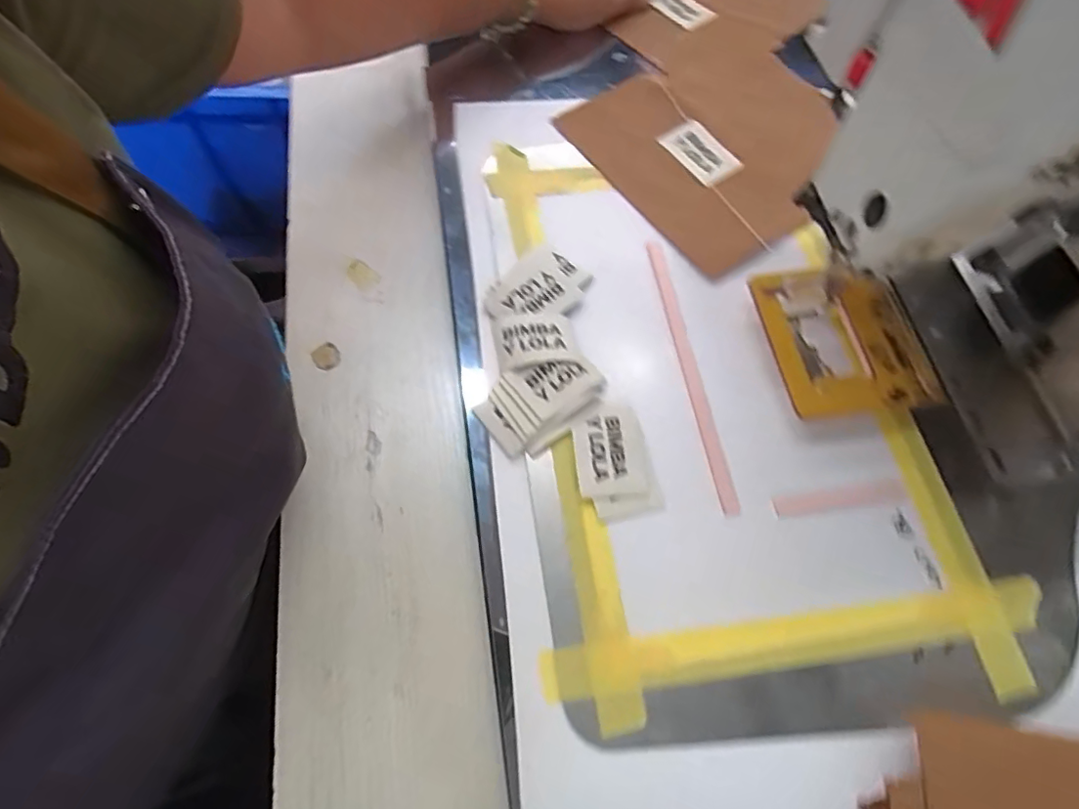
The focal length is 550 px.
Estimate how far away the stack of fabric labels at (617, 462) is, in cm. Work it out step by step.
Opposite edges: (600, 402), (635, 517)
Actual span ~ 7.1 cm
Apparent span = sqrt((635 - 600)**2 + (517 - 402)**2) = 120 px
Depth = focal length * actual span / apparent span = 550 * 7.1 / 120 = 32.5 cm
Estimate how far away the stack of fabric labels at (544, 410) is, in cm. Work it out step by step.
Opposite edges: (488, 431), (587, 360)
Actual span ~ 7.4 cm
Apparent span = sqrt((587 - 488)**2 + (431 - 360)**2) = 122 px
Depth = focal length * actual span / apparent span = 550 * 7.4 / 122 = 33.4 cm
